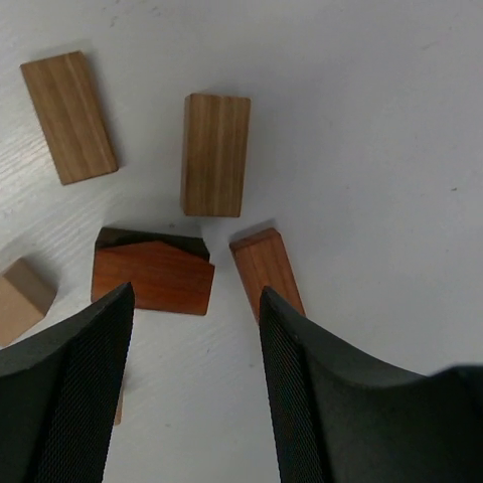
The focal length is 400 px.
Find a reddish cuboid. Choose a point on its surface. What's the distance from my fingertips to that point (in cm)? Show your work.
Where the fingertips would meet: pixel (194, 291), depth: about 14.9 cm
Reddish cuboid: pixel (267, 270), depth: about 23.3 cm
Ahead = object depth - fingertip depth = 23.3 - 14.9 = 8.4 cm
Right of the fingertips: about 4.0 cm
Down from the fingertips: about -0.2 cm
Straight-line distance = sqrt(ahead^2 + right^2 + down^2) = sqrt(8.4^2 + 4.0^2 + (-0.2)^2) = 9.3 cm
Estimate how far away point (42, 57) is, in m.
0.197
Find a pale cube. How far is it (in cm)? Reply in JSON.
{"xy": [11, 300], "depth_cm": 20.0}
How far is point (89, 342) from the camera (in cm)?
10.0
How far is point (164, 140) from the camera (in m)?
0.218
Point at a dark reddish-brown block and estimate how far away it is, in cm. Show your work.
Pixel: (153, 277)
Edge pixels: (93, 264), (212, 278)
Span in pixels = sqrt((212 - 93)^2 + (278 - 264)^2) = 120 px
Physical span: about 6.0 cm
Distance from the camera = focal length * physical span / span in pixels = 400 * 6.0 / 120 = 20.0 cm
